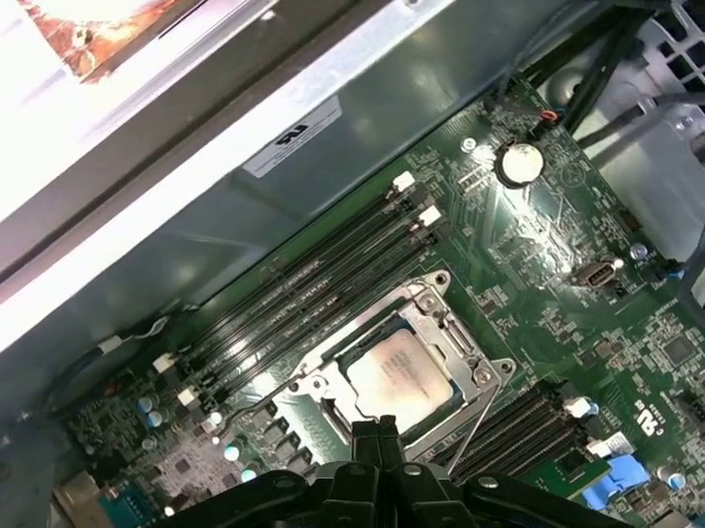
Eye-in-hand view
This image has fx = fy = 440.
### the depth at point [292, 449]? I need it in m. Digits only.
0.221

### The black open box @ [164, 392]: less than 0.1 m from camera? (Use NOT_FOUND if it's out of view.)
NOT_FOUND

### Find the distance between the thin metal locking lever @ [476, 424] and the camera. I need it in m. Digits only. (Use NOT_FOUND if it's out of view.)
0.221

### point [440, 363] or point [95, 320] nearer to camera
point [95, 320]

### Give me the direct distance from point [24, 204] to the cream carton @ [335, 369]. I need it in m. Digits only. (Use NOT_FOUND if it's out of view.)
NOT_FOUND

